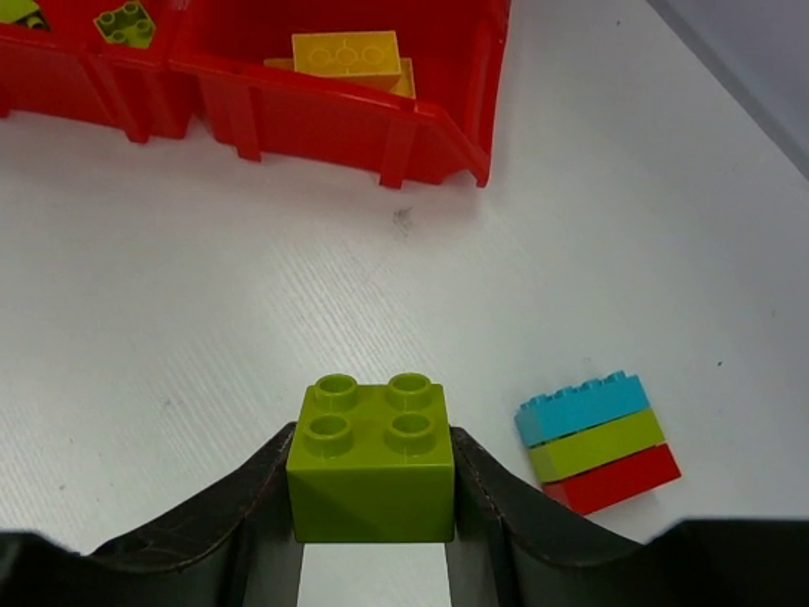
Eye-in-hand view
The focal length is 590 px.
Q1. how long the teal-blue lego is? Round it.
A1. Approximately 7 cm

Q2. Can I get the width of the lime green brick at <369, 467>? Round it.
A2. Approximately 3 cm

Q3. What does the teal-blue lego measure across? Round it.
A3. Approximately 2 cm

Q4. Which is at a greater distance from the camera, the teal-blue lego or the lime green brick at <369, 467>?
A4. The teal-blue lego

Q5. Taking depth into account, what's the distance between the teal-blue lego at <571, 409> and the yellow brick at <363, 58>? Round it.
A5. Approximately 24 cm

